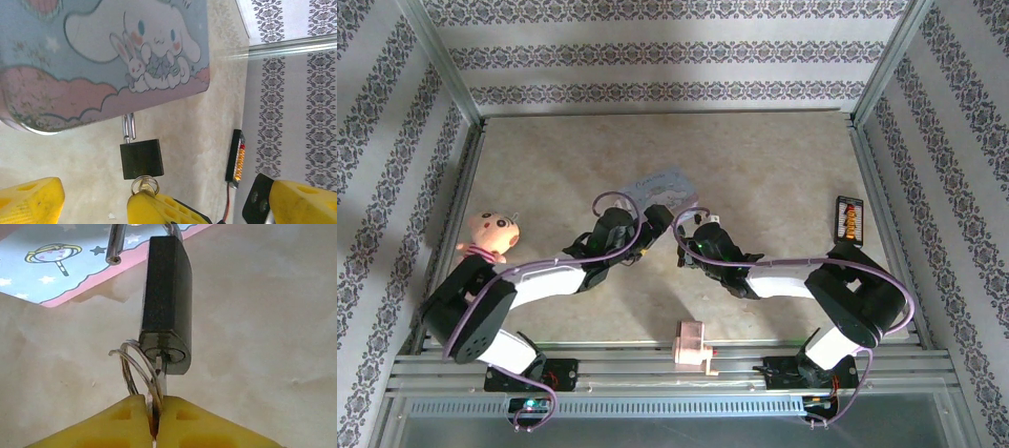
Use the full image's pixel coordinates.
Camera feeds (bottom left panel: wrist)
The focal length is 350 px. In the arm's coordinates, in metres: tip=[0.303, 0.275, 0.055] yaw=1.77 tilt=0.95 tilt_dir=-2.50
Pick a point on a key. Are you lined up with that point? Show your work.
Key: at (159, 387)
Where the gripper would land, going straight down: (212, 417)
Offset right in the image ≈ 0.006 m (measured in the arm's xy plane; from this camera angle, the point appears left of the landing spot)
Offset up in the image ≈ 0.007 m
Image right, in the arm's axes = (cos(yaw), sin(yaw)) = (cos(1.77), sin(1.77)) = (-0.198, 0.980)
Image up, in the arm's axes = (-sin(yaw), cos(yaw)) = (-0.980, -0.198)
Move = offset right × image right + offset up × image up = 0.006 × (-0.198, 0.980) + 0.007 × (-0.980, -0.198) = (-0.008, 0.004) m
New position = tip + move = (0.303, 0.275) + (-0.008, 0.004) = (0.295, 0.279) m
Distance to move = √((-0.008)² + 0.004²) = 0.009 m
Lined up (within 0.02 m)? 0.009 < 0.02, so yes
